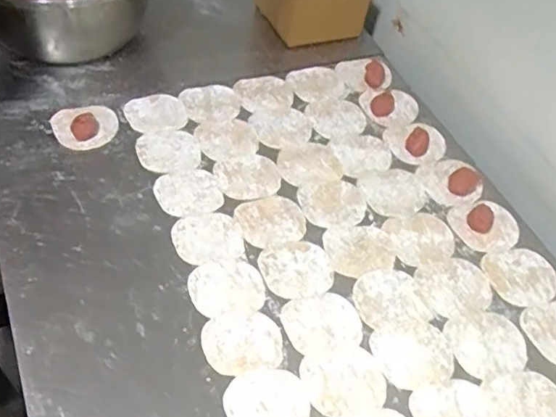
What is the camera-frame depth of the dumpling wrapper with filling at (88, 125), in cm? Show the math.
Opposite edges: (52, 132), (119, 125)
Actual span parallel to the image plane ≈ 8.8 cm
Span in the image = √((119 − 52)² + (132 − 125)²) = 67 px
Focal length ≈ 570 px
Depth = focal length × actual span / span in the image = 570 × 8.8 / 67 = 74.9 cm
